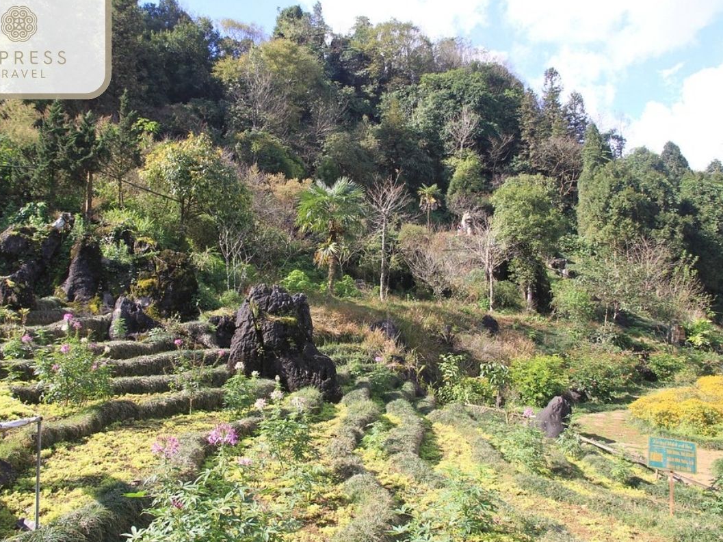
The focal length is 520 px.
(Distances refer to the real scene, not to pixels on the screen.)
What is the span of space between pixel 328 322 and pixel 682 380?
11158 millimetres

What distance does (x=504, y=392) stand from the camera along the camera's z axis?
39.8 ft

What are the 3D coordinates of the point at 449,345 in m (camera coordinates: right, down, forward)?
(2.51, 2.12, 14.93)

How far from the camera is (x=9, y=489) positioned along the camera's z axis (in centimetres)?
433

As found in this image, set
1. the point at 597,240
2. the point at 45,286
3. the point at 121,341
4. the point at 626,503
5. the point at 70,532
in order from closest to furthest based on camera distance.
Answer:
1. the point at 70,532
2. the point at 626,503
3. the point at 121,341
4. the point at 45,286
5. the point at 597,240

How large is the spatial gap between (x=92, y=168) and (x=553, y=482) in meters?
13.8

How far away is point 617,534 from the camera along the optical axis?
4900 millimetres

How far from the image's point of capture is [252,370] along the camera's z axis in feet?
29.6

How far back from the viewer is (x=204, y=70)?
31.2 meters

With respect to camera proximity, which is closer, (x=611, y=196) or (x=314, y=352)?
(x=314, y=352)

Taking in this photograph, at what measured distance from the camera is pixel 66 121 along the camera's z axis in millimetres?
16095

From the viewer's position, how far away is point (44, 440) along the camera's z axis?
5.27m

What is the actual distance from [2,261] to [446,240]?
16.8m

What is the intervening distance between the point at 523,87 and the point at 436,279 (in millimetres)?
34651

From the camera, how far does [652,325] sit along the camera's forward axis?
2165cm

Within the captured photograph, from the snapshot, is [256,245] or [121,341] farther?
[256,245]

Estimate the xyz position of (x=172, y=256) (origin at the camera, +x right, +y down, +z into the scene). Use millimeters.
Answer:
(-4138, -314, 11381)

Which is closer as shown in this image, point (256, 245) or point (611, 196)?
point (256, 245)

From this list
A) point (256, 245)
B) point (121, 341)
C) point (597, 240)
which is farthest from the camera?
point (597, 240)

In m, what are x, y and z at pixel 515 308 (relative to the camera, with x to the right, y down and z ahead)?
(6.24, 1.53, 21.28)

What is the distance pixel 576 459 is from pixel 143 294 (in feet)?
28.3

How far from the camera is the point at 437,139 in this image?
3492 centimetres

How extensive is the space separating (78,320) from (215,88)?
2534 centimetres
